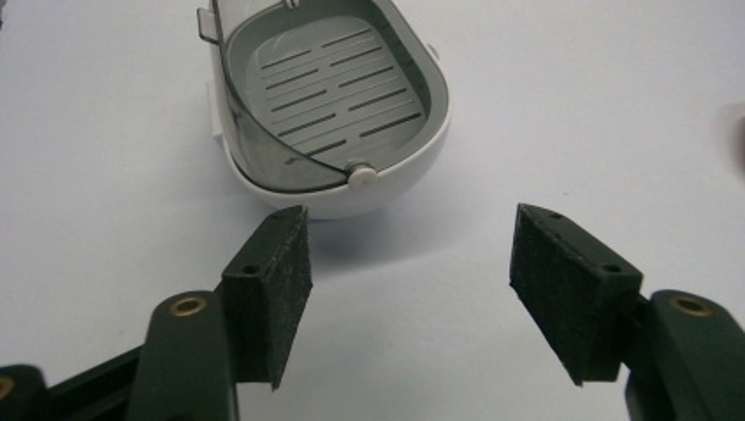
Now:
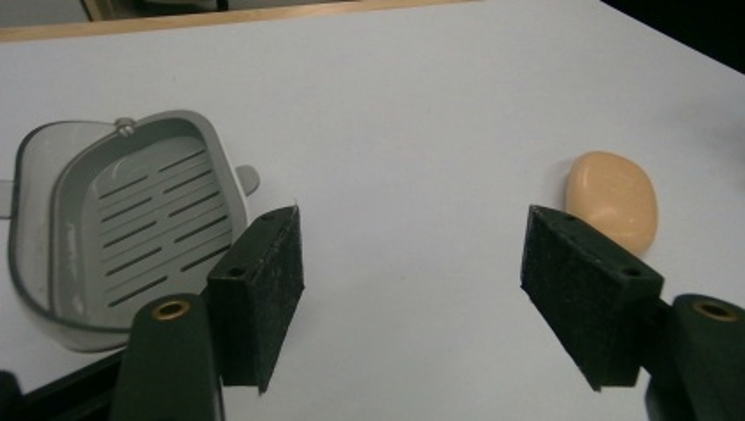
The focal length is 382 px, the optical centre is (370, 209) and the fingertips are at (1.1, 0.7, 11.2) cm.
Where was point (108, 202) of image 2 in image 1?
[270, 72]
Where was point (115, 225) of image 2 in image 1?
[281, 92]
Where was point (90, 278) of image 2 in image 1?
[262, 137]
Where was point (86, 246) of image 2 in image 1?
[254, 108]
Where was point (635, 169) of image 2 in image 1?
out of view
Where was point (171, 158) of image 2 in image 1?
[334, 35]
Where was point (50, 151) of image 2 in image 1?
[228, 12]
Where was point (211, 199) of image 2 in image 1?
[385, 72]
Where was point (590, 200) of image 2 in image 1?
out of view
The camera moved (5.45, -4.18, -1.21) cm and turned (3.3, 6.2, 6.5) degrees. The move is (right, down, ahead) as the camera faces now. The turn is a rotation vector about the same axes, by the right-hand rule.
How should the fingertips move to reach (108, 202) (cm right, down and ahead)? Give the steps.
In image 1: (270, 72)
Lens distortion: small
With the camera's turn undone = (270, 72) rotated by (-3.3, -6.2, -6.5) degrees = (213, 106)
Shift in x = 213 − 108 = 105 px
Pixels from centre = 213 − 370 = -157 px
Depth = (focal length × move right − pixels from centre × move ahead) ÷ shift = (382 × 5.45 − (-157) × (-1.21)) ÷ 105 = (2081.9 − 189.97) ÷ 105 = 1891.93 ÷ 105 = 18.0 cm
Right of the camera ≈ -12.5 cm
Down from the camera ≈ -0.3 cm
Offset = (right, down, depth) − fingertips = (-12.5, -0.3, 18.0) − (1.1, 0.7, 11.2) = (-13.6, -1.0, 6.8) cm
Between the fingers? no
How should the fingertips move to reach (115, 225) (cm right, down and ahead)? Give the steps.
In image 1: (281, 92)
Lens distortion: small
With the camera's turn undone = (281, 92) rotated by (-3.3, -6.2, -6.5) degrees = (226, 125)
Shift in x = 226 − 115 = 111 px
Pixels from centre = 226 − 370 = -144 px
Depth = (focal length × move right − pixels from centre × move ahead) ÷ shift = (382 × 5.45 − (-144) × (-1.21)) ÷ 111 = (2081.9 − 174.24) ÷ 111 = 1907.66 ÷ 111 = 17.2 cm
Right of the camera = (x − centre x) × depth ÷ focal length = (115 − 370) × 17.2 ÷ 382 = -11.5 cm
Down from the camera = (y − centre y) × depth ÷ focal length = (225 − 209) × 17.2 ÷ 382 = 0.7 cm
Offset = (right, down, depth) − fingertips = (-11.5, 0.7, 17.2) − (1.1, 0.7, 11.2) = (-12.6, 0.0, 6.0) cm
Between the fingers? no
